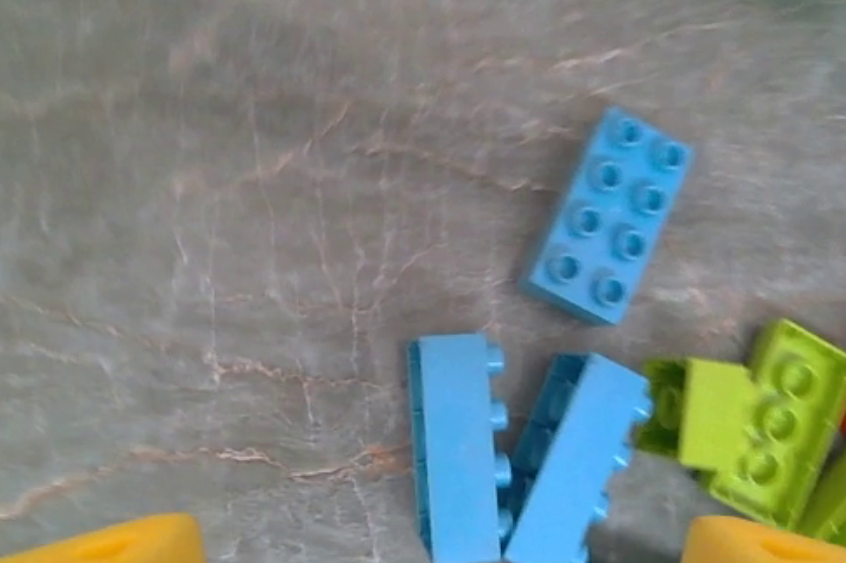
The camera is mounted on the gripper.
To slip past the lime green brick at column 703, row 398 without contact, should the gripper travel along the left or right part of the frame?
left

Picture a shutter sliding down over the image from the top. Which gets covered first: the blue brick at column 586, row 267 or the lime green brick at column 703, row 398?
the blue brick

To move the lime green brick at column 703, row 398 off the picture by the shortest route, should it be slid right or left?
right

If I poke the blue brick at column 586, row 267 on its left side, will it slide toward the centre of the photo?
no

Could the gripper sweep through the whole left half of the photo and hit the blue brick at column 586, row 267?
no

